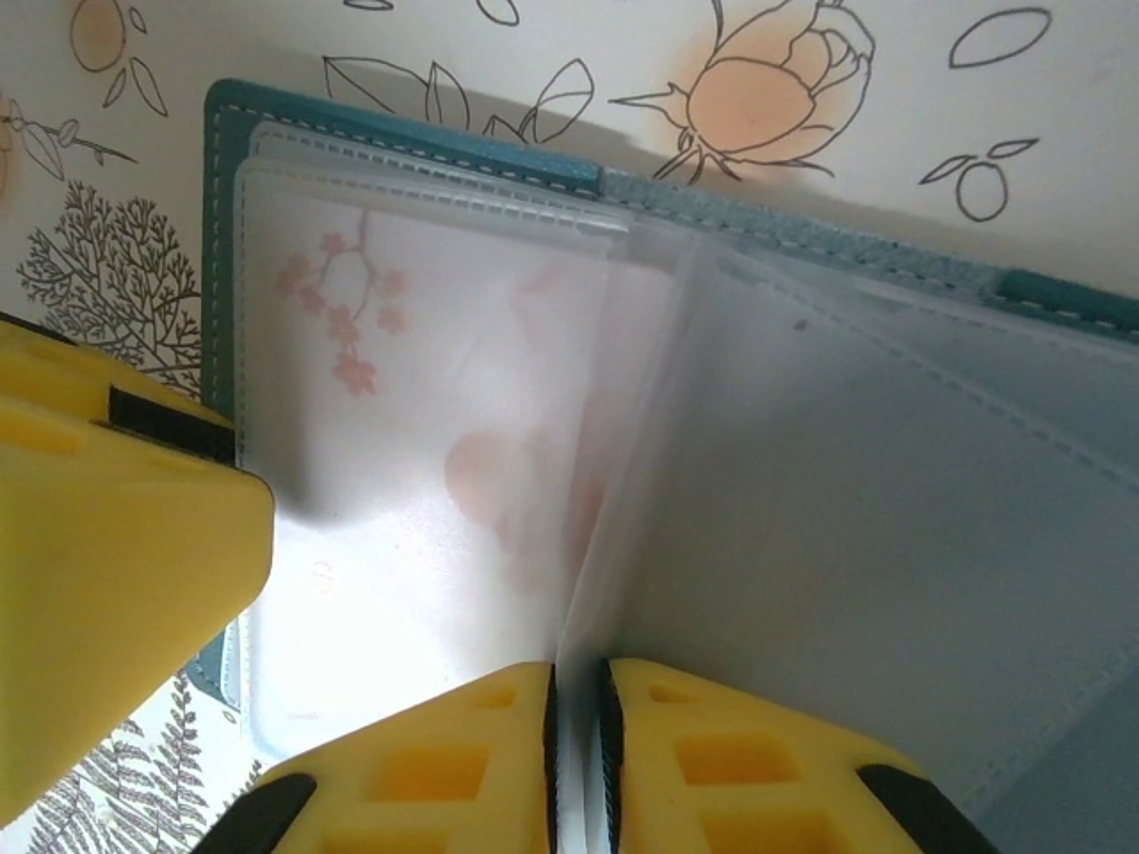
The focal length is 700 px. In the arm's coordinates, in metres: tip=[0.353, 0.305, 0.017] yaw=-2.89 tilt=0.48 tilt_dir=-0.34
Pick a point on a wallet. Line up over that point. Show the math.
Wallet: at (572, 413)
Where the gripper would land: (583, 691)
Offset right in the picture: about 0.000 m
Offset up in the picture: about 0.038 m
Picture right, in the arm's axes = (cos(yaw), sin(yaw)) = (cos(-2.89), sin(-2.89)) = (-0.969, -0.249)
Picture up, in the arm's axes = (-sin(yaw), cos(yaw)) = (0.249, -0.969)
Move = offset right * picture right + offset up * picture up = 0.000 * (-0.969, -0.249) + 0.038 * (0.249, -0.969) = (0.009, -0.037) m
Target = tip + move = (0.353, 0.305) + (0.009, -0.037) = (0.362, 0.268) m
Distance to move = sqrt(0.009^2 + (-0.037)^2) = 0.038 m
Already lined up (within 0.02 m)? 0.038 >= 0.02, so no
